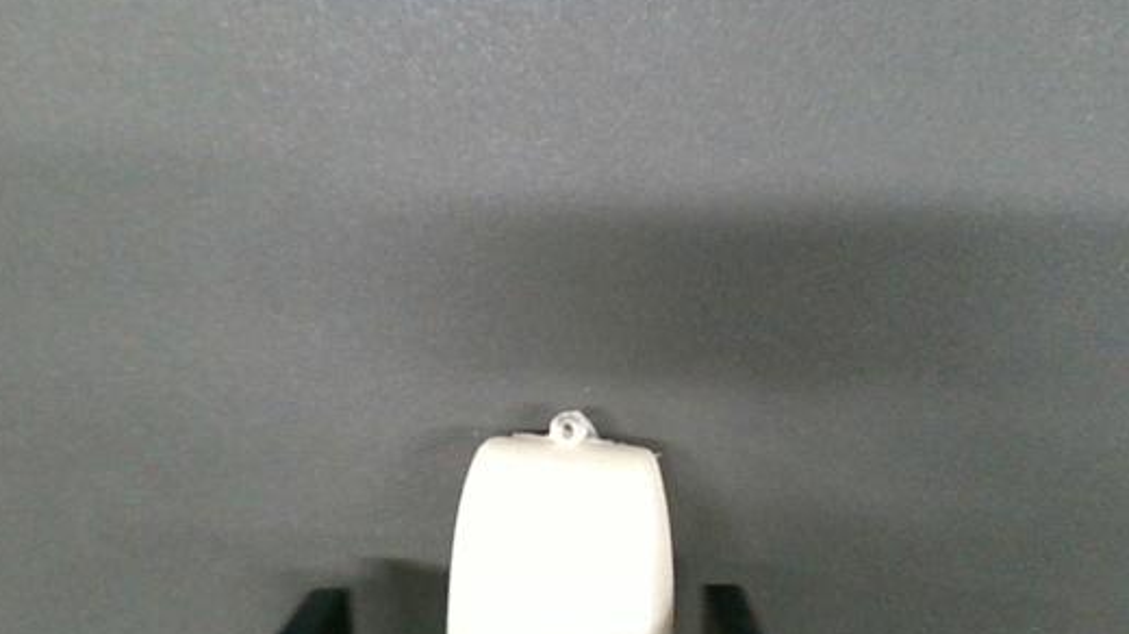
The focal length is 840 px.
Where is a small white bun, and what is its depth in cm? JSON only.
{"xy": [559, 604], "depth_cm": 13.5}
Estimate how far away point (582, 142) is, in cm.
14.4
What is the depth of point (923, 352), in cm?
15.0
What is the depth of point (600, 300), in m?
0.15
